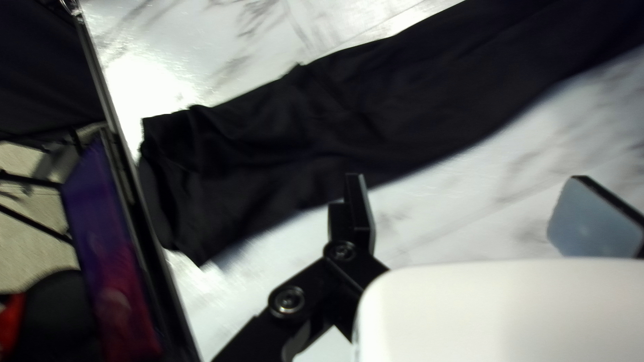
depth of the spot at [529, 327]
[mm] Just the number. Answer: 65
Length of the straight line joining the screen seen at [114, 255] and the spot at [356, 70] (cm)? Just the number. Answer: 45.4
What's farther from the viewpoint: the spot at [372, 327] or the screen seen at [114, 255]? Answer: screen seen at [114, 255]
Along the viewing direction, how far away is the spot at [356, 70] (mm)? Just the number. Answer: 487
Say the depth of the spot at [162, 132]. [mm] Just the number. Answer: 465
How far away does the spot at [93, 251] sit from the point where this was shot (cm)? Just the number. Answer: 57.4
